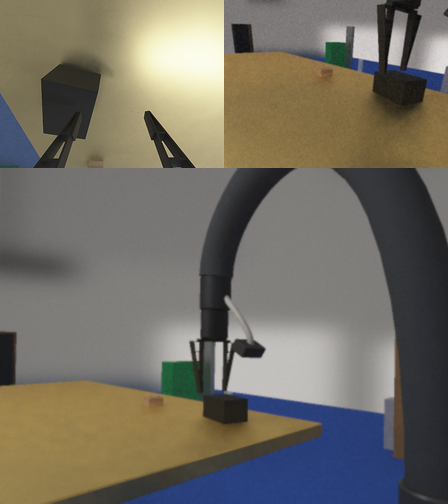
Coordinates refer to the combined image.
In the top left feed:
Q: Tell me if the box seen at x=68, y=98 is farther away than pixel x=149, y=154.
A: No.
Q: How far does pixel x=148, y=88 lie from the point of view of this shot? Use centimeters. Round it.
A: Approximately 18 centimeters.
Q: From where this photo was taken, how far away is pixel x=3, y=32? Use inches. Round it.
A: Estimated at 5 inches.
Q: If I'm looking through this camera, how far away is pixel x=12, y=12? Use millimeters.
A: Around 126 millimeters.
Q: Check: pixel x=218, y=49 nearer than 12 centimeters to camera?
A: No.
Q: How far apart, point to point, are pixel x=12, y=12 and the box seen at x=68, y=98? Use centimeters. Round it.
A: Somewhere around 12 centimeters.
